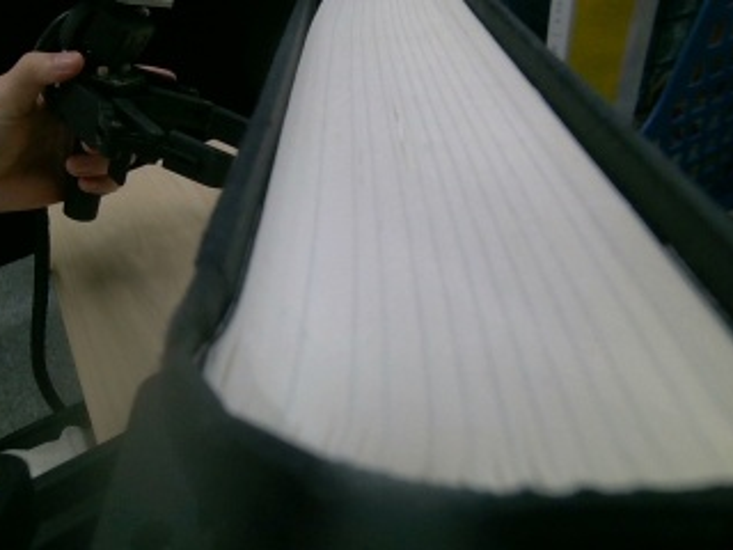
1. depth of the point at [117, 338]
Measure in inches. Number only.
13.2
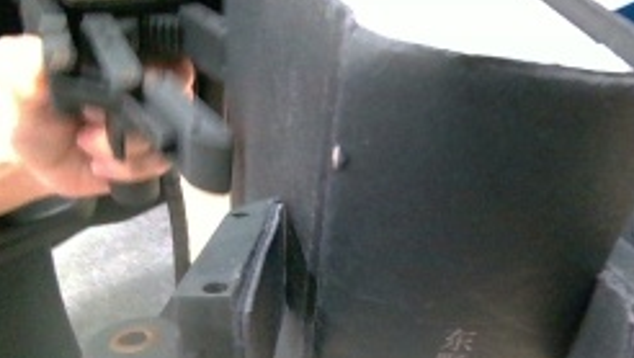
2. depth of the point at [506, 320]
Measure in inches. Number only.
2.8
